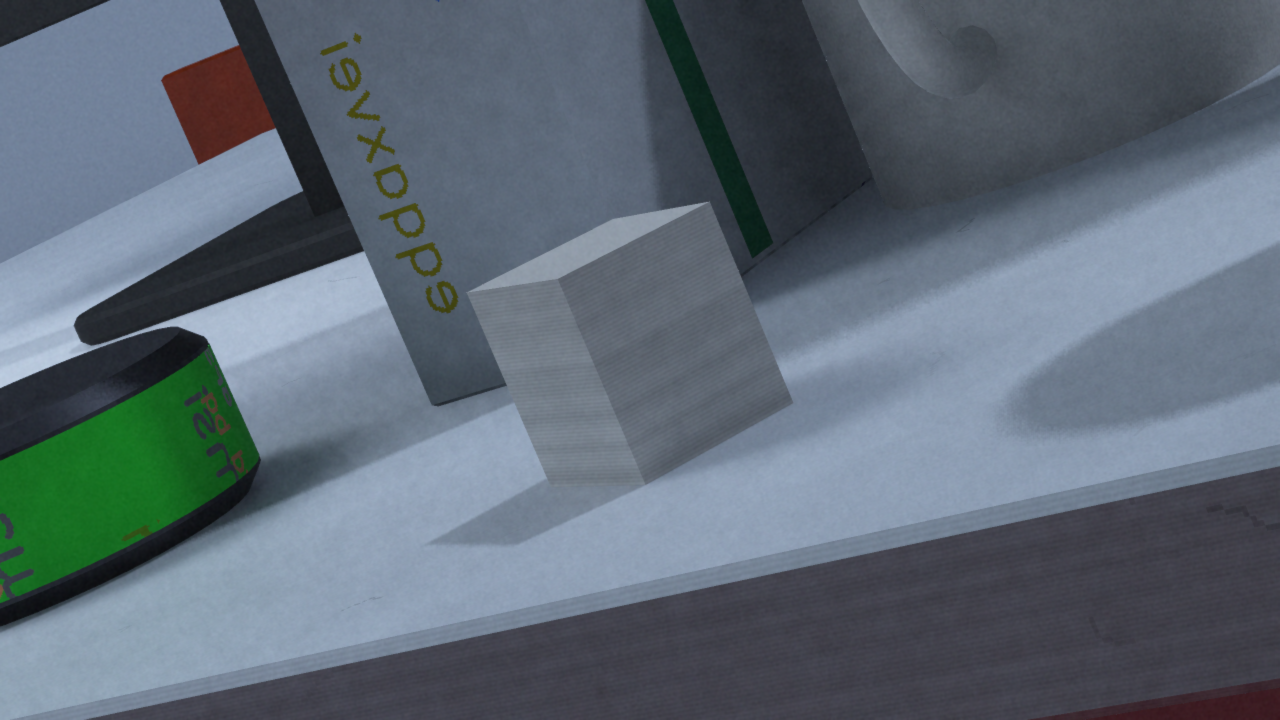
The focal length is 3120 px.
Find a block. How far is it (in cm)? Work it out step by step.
Position in the image: (631, 348)
Opposite edges: (514, 401), (749, 299)
Apparent size = sqrt((749 - 514)^2 + (401 - 299)^2) = 256 px
True size ≈ 4.3 cm
Depth = focal length * true size / apparent size = 3120 * 4.3 / 256 = 52.4 cm
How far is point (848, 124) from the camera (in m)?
0.687
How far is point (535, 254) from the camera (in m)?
0.610
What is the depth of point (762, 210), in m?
0.647
